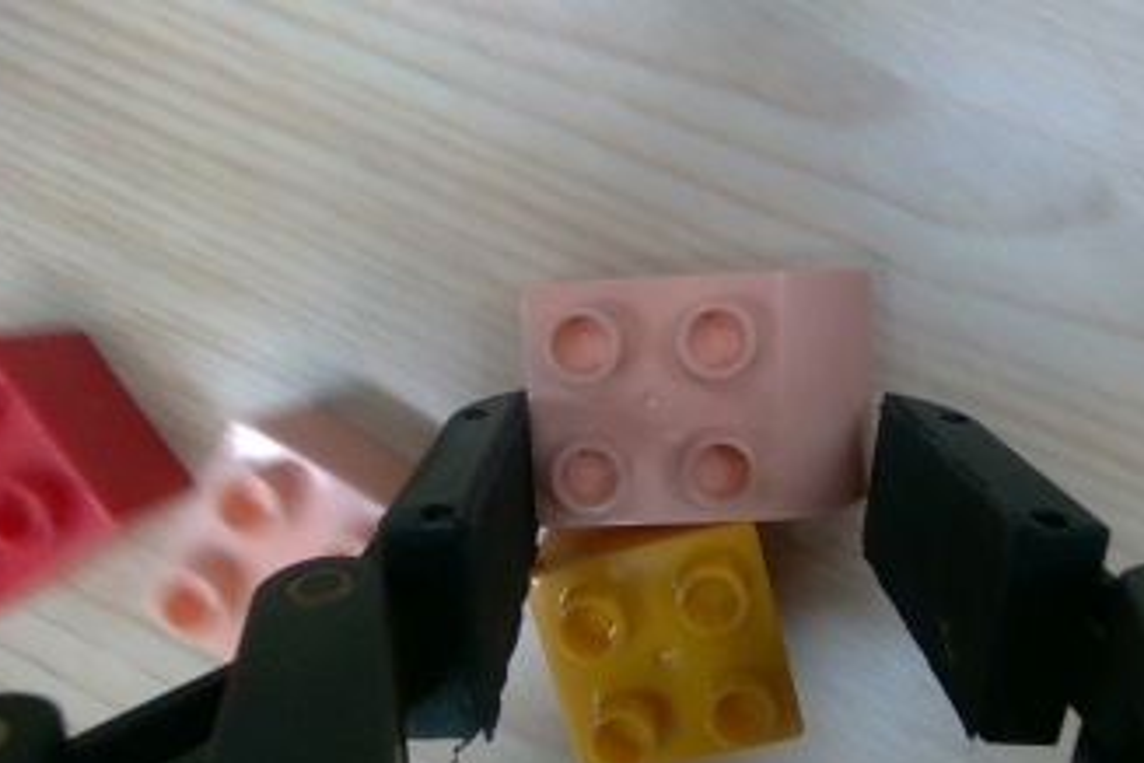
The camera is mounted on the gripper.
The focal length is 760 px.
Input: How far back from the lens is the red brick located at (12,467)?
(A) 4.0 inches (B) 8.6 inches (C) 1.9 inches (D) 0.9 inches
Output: (A)
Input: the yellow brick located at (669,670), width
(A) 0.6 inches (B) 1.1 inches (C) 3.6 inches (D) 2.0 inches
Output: (B)
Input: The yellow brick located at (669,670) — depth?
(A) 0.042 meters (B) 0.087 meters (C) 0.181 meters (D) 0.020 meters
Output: (B)
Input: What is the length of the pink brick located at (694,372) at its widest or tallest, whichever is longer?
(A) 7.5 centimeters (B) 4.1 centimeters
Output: (B)
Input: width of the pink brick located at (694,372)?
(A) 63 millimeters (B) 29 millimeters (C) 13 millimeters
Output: (B)
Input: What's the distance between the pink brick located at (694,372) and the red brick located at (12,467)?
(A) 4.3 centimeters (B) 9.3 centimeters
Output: (B)
